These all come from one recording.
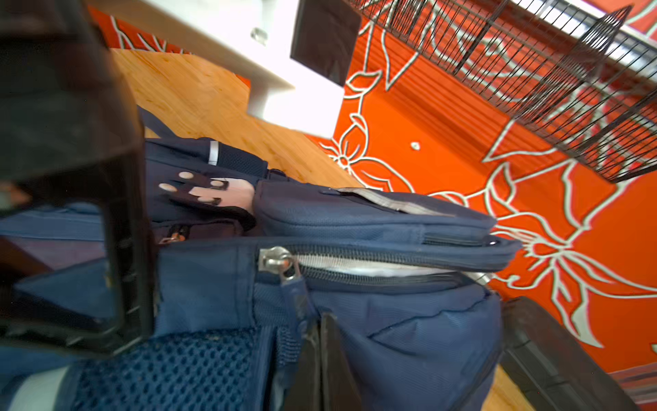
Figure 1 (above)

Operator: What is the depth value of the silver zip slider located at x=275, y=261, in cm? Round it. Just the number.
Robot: 12
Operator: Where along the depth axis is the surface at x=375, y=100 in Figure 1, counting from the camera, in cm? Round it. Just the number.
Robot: 52
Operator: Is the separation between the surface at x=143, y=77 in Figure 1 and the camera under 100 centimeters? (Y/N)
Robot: Y
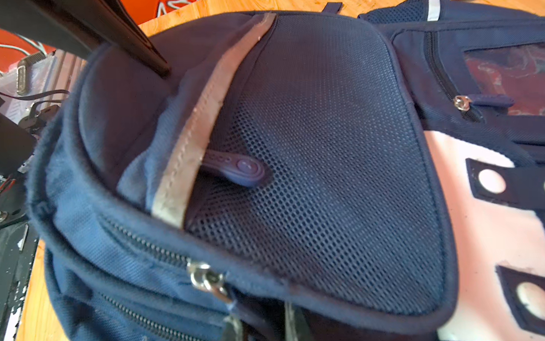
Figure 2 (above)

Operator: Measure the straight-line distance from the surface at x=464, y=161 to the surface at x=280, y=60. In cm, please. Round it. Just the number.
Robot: 13
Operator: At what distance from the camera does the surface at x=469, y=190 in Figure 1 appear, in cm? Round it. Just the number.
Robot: 48
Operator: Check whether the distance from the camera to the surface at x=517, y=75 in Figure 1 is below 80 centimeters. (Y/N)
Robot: Y
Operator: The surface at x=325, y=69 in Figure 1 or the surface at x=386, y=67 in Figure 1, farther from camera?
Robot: surface at x=386, y=67 in Figure 1
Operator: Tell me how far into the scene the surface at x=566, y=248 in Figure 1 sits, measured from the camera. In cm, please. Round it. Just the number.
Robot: 43
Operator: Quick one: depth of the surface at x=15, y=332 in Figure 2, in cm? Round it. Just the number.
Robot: 24
